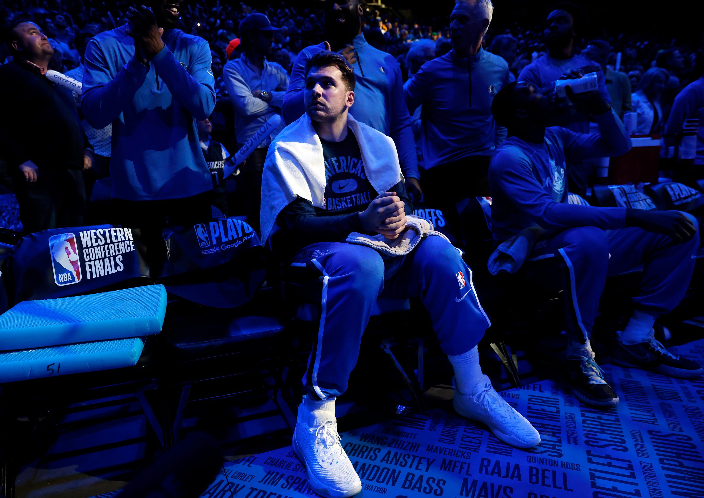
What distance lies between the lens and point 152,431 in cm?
192

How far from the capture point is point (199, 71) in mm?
2328

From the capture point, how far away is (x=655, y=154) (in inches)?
150

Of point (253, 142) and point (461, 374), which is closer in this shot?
point (461, 374)

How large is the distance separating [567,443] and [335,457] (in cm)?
93

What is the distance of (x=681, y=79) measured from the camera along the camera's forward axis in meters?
8.31

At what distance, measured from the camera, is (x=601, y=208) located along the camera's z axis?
2211 mm

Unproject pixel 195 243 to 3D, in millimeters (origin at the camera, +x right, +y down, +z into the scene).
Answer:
(-754, -25, 2156)

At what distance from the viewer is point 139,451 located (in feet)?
5.90

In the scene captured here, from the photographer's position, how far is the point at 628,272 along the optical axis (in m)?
2.57

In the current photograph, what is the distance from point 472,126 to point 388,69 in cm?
68

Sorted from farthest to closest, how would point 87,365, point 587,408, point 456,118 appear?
point 456,118, point 587,408, point 87,365

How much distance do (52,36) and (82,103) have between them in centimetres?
498

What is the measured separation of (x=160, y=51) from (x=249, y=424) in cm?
168

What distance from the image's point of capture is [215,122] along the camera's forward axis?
14.6 feet

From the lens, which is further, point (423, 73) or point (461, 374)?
point (423, 73)

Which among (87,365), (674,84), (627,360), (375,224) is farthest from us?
(674,84)

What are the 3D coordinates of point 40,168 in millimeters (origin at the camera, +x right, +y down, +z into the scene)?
(-1901, -490, 2727)

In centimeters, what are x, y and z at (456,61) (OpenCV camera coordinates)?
(69, -125, 296)

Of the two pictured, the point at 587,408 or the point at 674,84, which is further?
the point at 674,84

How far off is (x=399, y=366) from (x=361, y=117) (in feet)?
4.53

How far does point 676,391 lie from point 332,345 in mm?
1775

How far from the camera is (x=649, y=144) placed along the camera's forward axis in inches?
149
